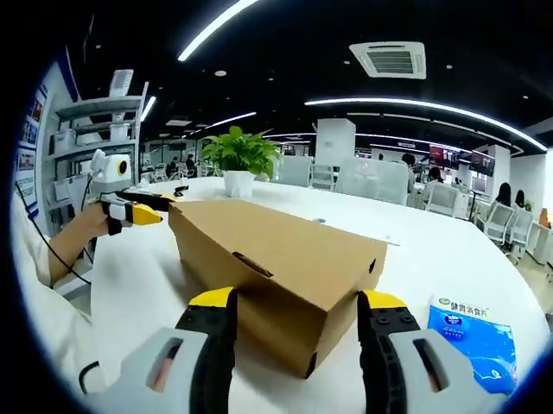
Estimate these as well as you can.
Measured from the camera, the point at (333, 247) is 16 centimeters away.
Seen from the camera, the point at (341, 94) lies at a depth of 314 centimeters.
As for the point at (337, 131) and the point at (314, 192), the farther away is the point at (337, 131).
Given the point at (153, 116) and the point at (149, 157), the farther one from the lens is the point at (149, 157).
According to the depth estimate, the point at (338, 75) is 241 centimeters from the camera.
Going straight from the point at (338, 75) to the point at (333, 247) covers 334 centimeters.
